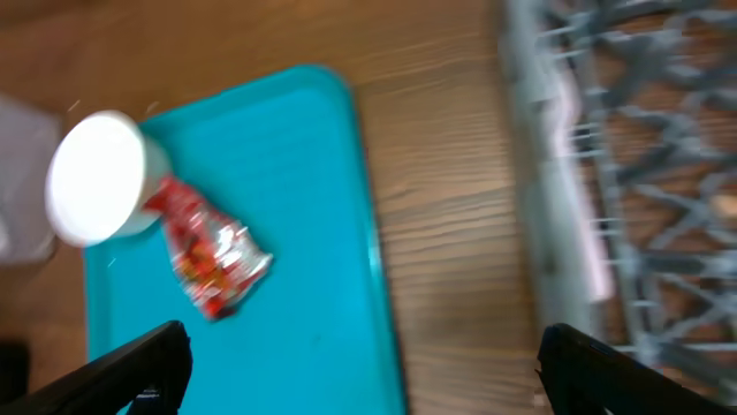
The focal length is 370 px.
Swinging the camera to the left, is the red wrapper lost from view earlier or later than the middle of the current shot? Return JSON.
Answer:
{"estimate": "later"}
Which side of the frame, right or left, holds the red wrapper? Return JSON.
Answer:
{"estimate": "left"}
